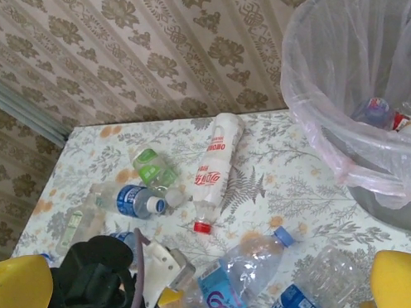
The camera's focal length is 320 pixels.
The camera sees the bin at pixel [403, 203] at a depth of 287 mm.
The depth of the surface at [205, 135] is 713 mm.
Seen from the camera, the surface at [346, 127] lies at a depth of 260 mm.
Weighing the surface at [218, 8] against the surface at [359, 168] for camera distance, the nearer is the surface at [359, 168].
